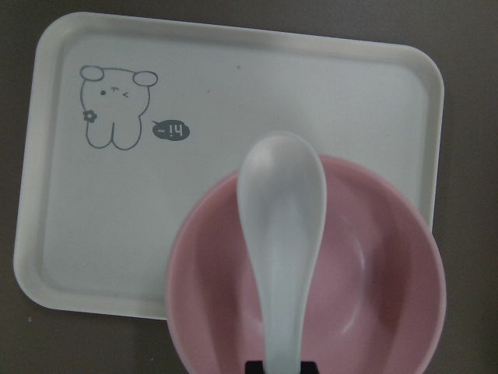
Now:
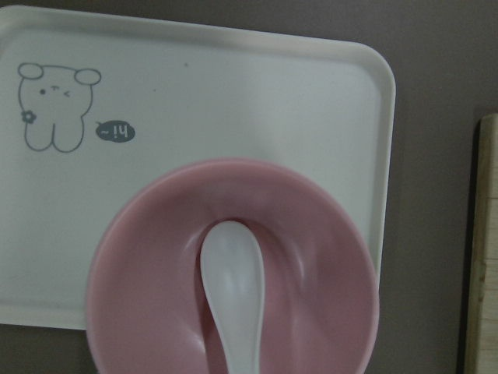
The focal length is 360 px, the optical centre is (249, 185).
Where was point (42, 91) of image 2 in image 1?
[103, 92]
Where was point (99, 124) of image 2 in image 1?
[155, 123]
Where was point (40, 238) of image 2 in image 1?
[99, 231]
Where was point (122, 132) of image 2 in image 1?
[177, 130]
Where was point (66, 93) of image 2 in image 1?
[125, 94]
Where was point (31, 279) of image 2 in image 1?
[90, 271]
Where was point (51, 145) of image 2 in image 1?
[111, 143]
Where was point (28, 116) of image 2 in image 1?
[89, 115]
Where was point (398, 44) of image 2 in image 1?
[445, 46]
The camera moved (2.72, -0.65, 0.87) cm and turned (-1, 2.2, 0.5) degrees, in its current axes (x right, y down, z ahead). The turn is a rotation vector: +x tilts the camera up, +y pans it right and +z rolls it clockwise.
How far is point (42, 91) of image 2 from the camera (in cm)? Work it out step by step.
Same point in image 1: (103, 92)
Lens distortion: small
Corrected for the turn = (103, 92) rotated by (1, -2.2, -0.5) degrees = (85, 85)
Disparity in x = 85 − 42 = 43 px
Pixels from centre = 85 − 249 = -164 px
Depth = (focal length × move right − pixels from centre × move ahead) / disparity = (360 × 2.72 − (-164) × 0.87) / 43 = (979.2 − (-142.68)) / 43 = 1121.88 / 43 = 26.1 cm
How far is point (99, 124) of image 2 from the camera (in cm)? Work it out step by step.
Same point in image 1: (155, 123)
Lens distortion: small
Corrected for the turn = (155, 123) rotated by (1, -2.2, -0.5) degrees = (139, 117)
Disparity in x = 139 − 99 = 40 px
Pixels from centre = 139 − 249 = -110 px
Depth = (focal length × move right − pixels from centre × move ahead) / disparity = (360 × 2.72 − (-110) × 0.87) / 40 = (979.2 − (-95.7)) / 40 = 1074.9 / 40 = 26.9 cm
